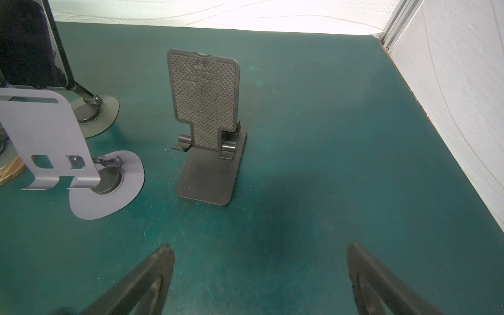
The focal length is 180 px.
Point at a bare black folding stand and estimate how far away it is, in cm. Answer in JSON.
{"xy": [203, 75], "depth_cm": 16.8}
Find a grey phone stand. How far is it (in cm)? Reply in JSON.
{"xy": [60, 141], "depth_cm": 15.5}
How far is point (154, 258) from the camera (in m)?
0.079
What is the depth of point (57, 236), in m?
0.194
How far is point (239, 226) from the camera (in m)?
0.211
